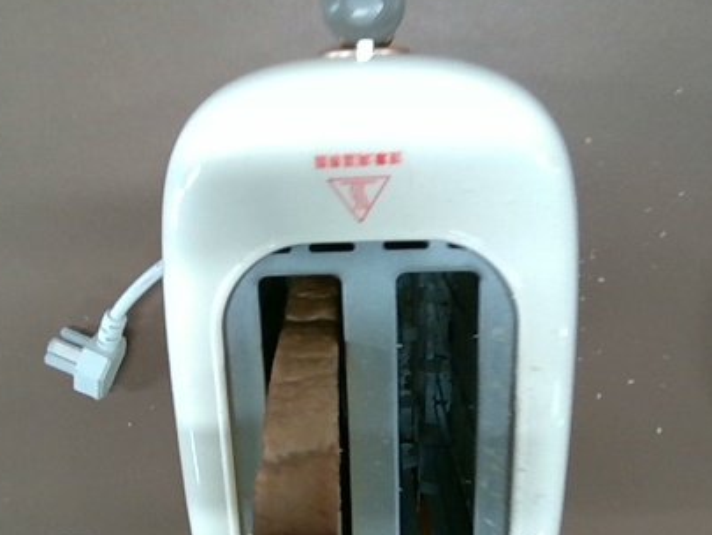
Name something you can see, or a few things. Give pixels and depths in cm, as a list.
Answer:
- toaster (366, 183): 19.2 cm
- bread slice (301, 514): 15.1 cm

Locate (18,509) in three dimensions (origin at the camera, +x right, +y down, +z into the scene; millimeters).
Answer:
(-207, 148, 406)

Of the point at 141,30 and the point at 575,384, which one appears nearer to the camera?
the point at 141,30

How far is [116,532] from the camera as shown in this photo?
0.409 m

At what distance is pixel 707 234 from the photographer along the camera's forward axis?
14.21 inches

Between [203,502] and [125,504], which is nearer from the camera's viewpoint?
[203,502]

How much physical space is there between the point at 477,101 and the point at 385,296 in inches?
2.44

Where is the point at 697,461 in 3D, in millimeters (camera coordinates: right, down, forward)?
(199, 114, 394)

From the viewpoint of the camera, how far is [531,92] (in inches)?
13.56

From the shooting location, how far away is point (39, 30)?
33.7cm

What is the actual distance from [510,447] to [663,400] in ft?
0.698

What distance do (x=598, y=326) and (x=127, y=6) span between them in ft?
0.968

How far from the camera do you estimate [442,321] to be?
0.222 m

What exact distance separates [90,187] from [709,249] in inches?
12.92

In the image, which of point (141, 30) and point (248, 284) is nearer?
point (248, 284)

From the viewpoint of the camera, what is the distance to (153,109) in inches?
13.62

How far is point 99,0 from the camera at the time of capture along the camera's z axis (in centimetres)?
33.4

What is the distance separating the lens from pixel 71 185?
0.356 metres
